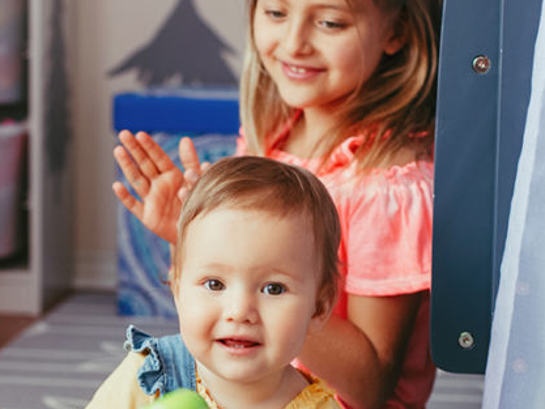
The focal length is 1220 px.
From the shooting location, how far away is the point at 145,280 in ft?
8.18

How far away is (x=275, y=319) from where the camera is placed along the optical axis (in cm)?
95

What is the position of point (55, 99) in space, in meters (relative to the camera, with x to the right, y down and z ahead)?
(-0.47, -0.23, 2.63)

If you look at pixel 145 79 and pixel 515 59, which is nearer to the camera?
pixel 515 59

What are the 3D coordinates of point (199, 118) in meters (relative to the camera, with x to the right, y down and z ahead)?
(-0.14, -0.17, 2.40)

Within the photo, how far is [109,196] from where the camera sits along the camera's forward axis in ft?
9.22

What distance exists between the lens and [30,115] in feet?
8.28

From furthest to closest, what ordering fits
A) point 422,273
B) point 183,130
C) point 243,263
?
point 183,130 > point 422,273 > point 243,263

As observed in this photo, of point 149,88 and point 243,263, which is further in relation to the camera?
point 149,88

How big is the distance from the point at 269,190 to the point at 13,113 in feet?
5.81

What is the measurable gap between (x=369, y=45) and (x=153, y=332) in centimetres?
117

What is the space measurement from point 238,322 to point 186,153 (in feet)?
0.85

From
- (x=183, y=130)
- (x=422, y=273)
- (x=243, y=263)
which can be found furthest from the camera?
(x=183, y=130)

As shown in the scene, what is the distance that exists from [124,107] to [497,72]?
1.45 m

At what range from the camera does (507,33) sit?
104 centimetres

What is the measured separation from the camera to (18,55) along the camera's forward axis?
2.53m

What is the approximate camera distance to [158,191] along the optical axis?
1.12m

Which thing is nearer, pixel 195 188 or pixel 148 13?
pixel 195 188

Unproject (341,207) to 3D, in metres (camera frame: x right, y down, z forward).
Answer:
(0.07, 0.00, 1.27)

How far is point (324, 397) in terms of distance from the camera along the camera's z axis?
3.41ft

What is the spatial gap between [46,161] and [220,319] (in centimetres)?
169

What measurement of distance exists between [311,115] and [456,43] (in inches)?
13.4

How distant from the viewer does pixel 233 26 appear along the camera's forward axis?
275 centimetres
